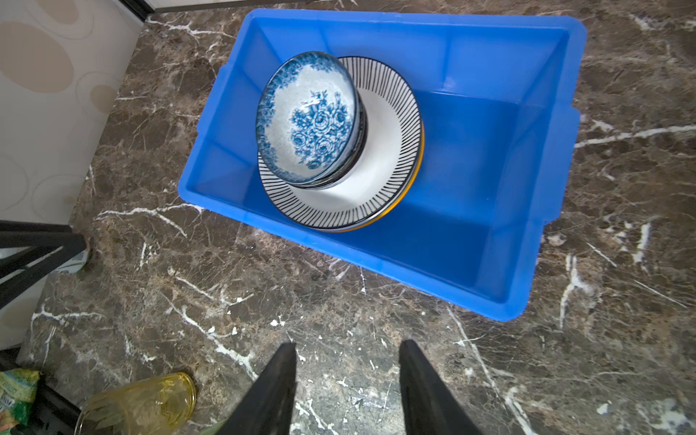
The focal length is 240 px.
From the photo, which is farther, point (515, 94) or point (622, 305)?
point (515, 94)

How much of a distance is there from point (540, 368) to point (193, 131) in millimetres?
582

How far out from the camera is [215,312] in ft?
1.17

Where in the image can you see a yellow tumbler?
(150, 402)

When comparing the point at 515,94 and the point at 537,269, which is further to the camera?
the point at 515,94

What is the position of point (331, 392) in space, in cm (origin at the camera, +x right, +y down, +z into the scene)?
(-1.9, 19.9, 29.1)

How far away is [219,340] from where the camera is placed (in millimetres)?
345

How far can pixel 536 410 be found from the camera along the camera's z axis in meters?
0.24

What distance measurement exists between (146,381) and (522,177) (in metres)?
0.47

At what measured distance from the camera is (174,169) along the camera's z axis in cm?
43.3

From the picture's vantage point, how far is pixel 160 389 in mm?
303

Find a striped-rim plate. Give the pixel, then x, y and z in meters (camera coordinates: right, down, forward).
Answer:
[395, 143], at (0.056, -0.078, 0.285)

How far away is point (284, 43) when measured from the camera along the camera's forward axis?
33.5 cm

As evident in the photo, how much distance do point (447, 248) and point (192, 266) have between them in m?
0.37

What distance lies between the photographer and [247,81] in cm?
32.5

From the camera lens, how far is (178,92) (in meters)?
0.47

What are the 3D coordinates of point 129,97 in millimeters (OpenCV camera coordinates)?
(-455, -229, 507)

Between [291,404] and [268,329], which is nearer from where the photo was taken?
[291,404]

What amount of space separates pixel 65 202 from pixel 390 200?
2.311 feet

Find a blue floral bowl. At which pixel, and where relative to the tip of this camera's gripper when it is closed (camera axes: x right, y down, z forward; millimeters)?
(305, 117), offset (-48, -156, 188)
